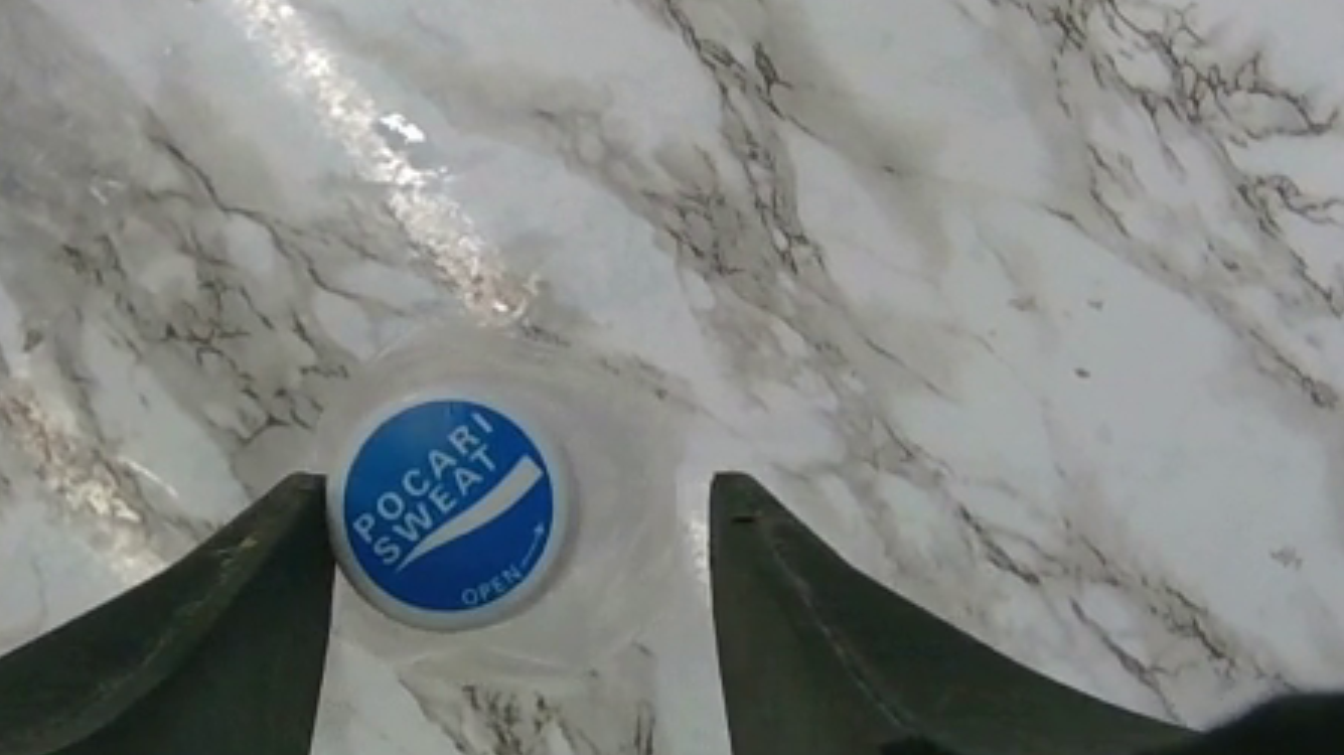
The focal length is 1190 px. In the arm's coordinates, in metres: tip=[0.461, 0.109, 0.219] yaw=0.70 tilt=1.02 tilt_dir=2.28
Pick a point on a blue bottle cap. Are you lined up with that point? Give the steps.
Blue bottle cap: pixel (448, 490)
Spot straight below the gripper: (518, 504)
Offset right in the picture ≈ -0.007 m
Offset up in the picture ≈ 0.002 m
Picture right, in the arm's axes = (cos(yaw), sin(yaw)) = (cos(0.70), sin(0.70)) = (0.765, 0.644)
Picture up, in the arm's axes = (-sin(yaw), cos(yaw)) = (-0.644, 0.765)
Move = offset right * picture right + offset up * picture up = -0.007 * (0.765, 0.644) + 0.002 * (-0.644, 0.765) = (-0.007, -0.003) m
Target = tip + move = (0.461, 0.109) + (-0.007, -0.003) = (0.454, 0.106) m
Length of the move = sqrt((-0.007)^2 + (-0.003)^2) = 0.008 m
Lined up (within 0.02 m)? 0.008 < 0.02, so yes
